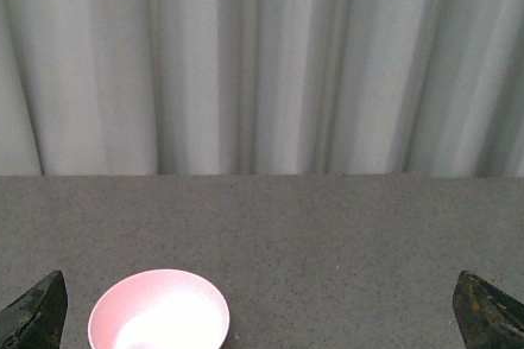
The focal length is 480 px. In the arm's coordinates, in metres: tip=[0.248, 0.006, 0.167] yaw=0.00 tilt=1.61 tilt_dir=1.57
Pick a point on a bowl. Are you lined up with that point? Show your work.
Bowl: at (157, 328)
Where the gripper would land if lowered vertically: below the picture
Gap right in the picture ≈ -0.065 m
Gap up in the picture ≈ 0.245 m
Picture right, in the arm's axes = (cos(yaw), sin(yaw)) = (cos(0.00), sin(0.00)) = (1.000, 0.000)
Picture up, in the arm's axes = (-sin(yaw), cos(yaw)) = (0.000, 1.000)
Move = gap right × picture right + gap up × picture up = -0.065 × (1.000, 0.000) + 0.245 × (0.000, 1.000) = (-0.065, 0.245) m
New position = tip + move = (0.248, 0.006) + (-0.065, 0.245) = (0.183, 0.251) m
Distance to move = √((-0.065)² + 0.245²) = 0.253 m
Lined up (within 0.02 m)? 0.253 ≥ 0.02, so no
